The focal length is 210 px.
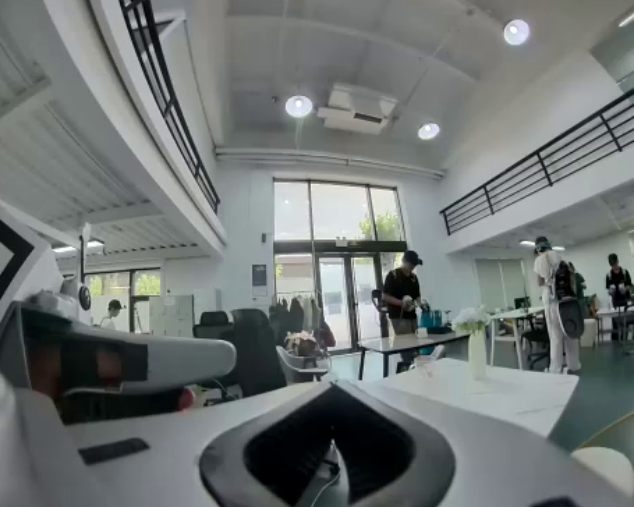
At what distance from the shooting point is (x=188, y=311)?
137.53 inches

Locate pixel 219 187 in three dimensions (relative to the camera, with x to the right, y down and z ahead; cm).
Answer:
(-221.0, -153.4, 459.5)

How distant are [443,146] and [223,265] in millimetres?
6360

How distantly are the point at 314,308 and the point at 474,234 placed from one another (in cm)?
405.9

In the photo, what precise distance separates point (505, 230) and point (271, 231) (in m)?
4.93

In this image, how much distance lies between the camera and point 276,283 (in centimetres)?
446.7

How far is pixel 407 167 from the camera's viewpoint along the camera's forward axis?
5.20 meters

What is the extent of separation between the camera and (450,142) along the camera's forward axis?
4.85m

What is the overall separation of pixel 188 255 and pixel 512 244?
774.9cm

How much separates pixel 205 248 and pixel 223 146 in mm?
2546

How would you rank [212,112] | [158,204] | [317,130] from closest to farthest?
1. [158,204]
2. [212,112]
3. [317,130]

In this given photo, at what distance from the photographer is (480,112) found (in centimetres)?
376.9

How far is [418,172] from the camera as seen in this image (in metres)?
5.36

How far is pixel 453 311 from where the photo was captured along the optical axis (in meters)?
4.63

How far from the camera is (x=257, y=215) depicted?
460.4 cm

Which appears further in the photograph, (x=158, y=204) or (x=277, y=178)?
(x=277, y=178)

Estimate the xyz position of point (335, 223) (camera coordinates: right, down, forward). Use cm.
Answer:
(44.1, -74.3, 519.3)

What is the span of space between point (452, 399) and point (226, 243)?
174.96 inches

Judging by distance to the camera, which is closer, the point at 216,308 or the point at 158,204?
the point at 158,204

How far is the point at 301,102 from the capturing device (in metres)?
3.65

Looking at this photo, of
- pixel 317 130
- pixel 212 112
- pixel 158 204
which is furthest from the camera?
pixel 317 130

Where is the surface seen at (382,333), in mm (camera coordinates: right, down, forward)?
(1542, 1872, 4574)

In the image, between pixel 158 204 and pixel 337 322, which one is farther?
pixel 337 322
